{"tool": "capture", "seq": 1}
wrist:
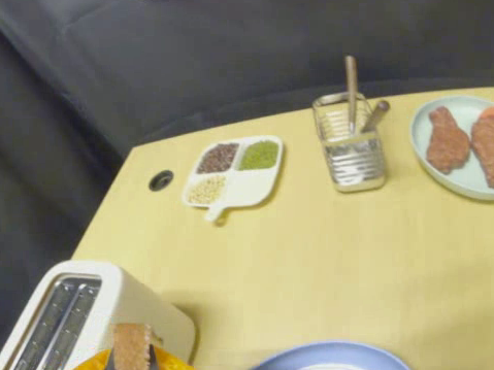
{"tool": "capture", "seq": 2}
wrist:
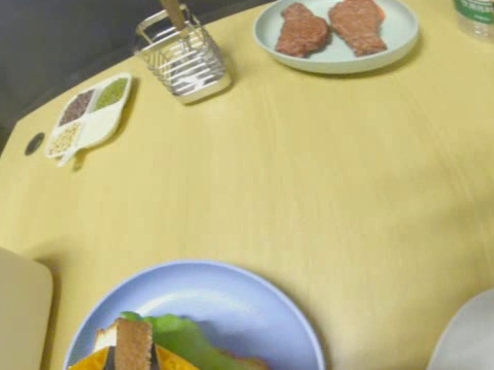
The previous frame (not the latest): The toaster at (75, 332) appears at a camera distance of 0.22 meters.
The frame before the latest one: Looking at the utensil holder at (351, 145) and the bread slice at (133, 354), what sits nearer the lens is the bread slice.
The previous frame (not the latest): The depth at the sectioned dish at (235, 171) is 0.54 meters.
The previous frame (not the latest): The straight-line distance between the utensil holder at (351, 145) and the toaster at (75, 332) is 0.36 meters.
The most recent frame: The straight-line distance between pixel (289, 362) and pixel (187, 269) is 0.11 meters.
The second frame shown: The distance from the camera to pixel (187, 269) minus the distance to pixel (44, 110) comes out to -0.38 meters.
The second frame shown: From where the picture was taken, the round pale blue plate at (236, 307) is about 0.23 meters away.
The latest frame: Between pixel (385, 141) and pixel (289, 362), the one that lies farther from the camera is pixel (385, 141).
